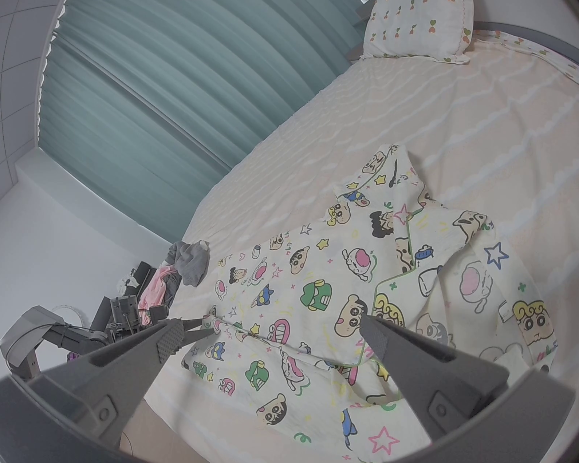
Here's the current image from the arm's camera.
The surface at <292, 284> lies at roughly 30.9cm from the camera.
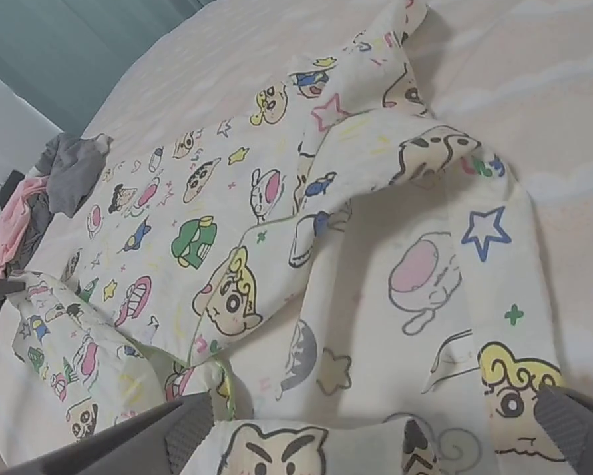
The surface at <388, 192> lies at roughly 18.6cm from the camera.
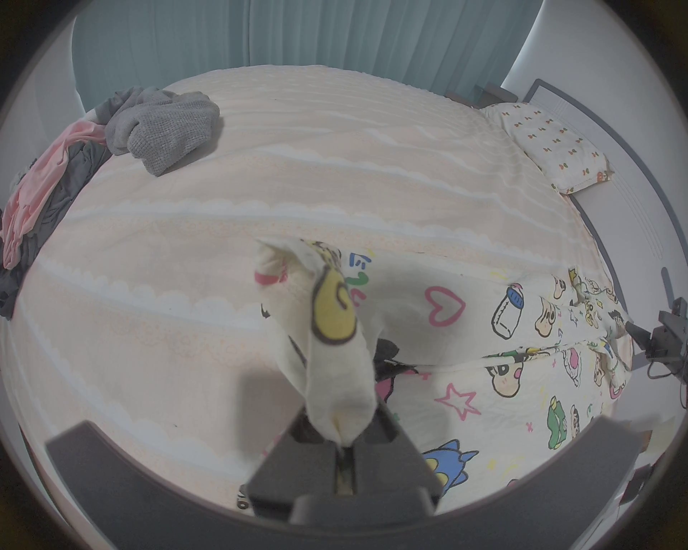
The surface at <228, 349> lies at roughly 8.1cm from the camera.
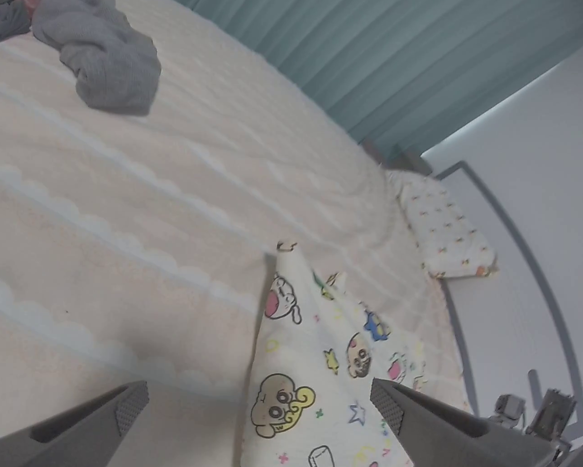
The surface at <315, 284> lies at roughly 22.1cm from the camera.
